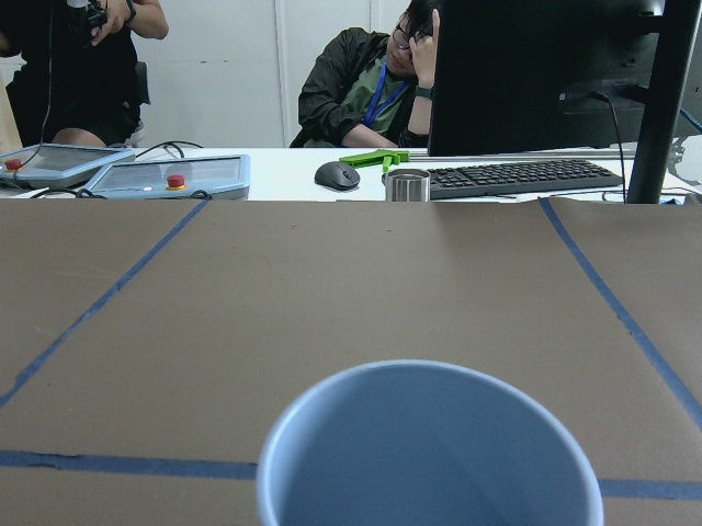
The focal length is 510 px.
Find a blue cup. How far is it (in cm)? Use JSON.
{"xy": [498, 471], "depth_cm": 15.9}
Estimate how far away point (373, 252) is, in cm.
48.1
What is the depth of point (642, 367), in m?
0.32
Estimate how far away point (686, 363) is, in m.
0.32
